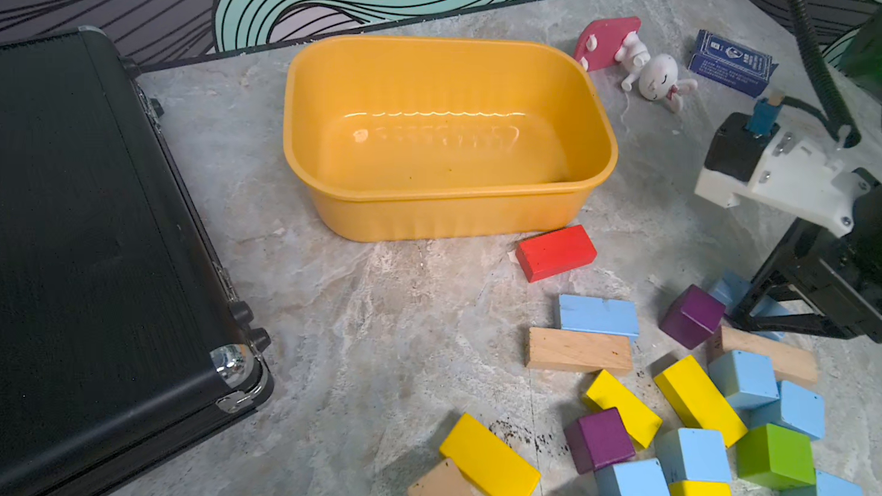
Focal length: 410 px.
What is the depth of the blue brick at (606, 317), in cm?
31.1
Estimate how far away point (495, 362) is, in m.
0.29
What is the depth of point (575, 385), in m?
0.29
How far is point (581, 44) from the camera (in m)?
0.43
